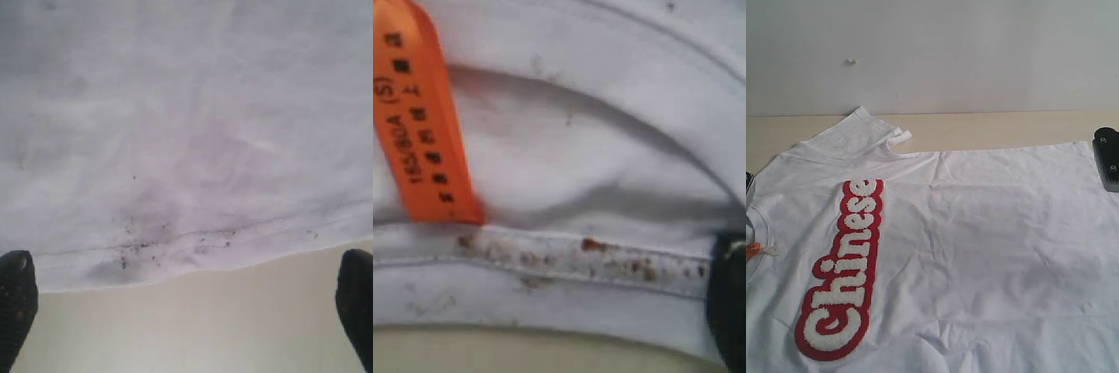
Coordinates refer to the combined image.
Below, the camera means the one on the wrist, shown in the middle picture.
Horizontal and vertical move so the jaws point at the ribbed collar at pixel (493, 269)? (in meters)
left 0.001 m, up 0.003 m
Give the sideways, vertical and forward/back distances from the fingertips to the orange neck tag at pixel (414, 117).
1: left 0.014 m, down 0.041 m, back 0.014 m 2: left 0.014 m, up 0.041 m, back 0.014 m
2
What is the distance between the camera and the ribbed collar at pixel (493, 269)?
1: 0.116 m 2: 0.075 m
1
